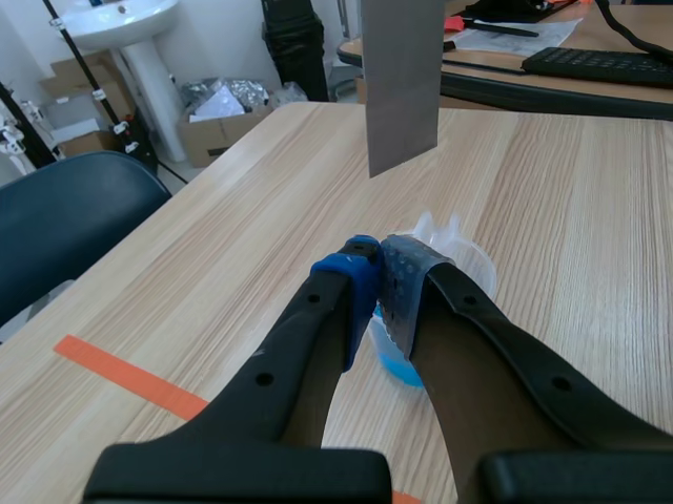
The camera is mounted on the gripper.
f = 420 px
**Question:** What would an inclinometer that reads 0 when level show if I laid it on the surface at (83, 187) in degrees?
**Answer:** Around 51°

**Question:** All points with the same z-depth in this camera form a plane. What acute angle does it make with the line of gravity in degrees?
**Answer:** Around 42°

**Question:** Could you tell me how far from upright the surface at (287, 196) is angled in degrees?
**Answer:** Around 90°

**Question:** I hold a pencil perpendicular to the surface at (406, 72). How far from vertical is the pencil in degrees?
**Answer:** Around 87°

